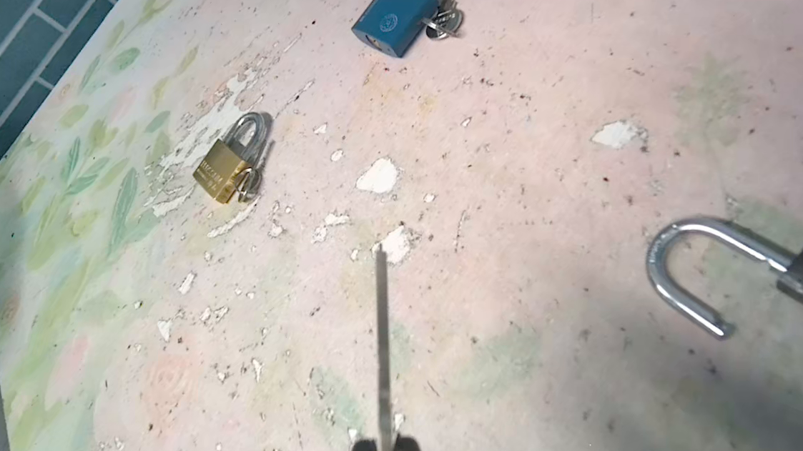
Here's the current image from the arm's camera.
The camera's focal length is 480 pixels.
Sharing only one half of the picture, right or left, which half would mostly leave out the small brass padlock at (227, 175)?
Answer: right
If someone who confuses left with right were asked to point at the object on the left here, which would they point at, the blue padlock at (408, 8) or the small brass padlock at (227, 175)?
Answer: the blue padlock
